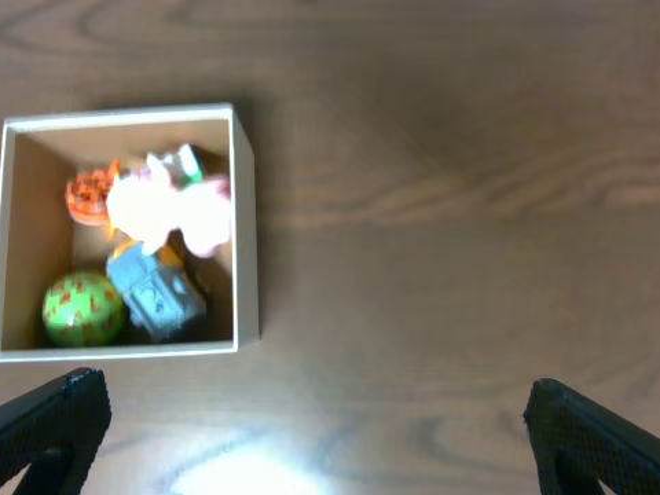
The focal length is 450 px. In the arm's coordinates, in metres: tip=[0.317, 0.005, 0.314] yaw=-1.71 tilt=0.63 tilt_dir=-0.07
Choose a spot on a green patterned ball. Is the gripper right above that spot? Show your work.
Green patterned ball: at (84, 308)
Going straight down, the gripper lands at: (331, 352)
Offset right in the picture ≈ -0.205 m
Offset up in the picture ≈ 0.035 m
Picture right, in the arm's axes = (cos(yaw), sin(yaw)) = (cos(-1.71), sin(-1.71)) = (-0.139, -0.990)
Picture up, in the arm's axes = (-sin(yaw), cos(yaw)) = (0.990, -0.139)
Move = offset right * picture right + offset up * picture up = -0.205 * (-0.139, -0.990) + 0.035 * (0.990, -0.139) = (0.063, 0.198) m
Target = tip + move = (0.317, 0.005) + (0.063, 0.198) = (0.380, 0.203) m
Distance to move = sqrt(0.063^2 + 0.198^2) = 0.208 m
Lined up (within 0.02 m)? 0.208 >= 0.02, so no
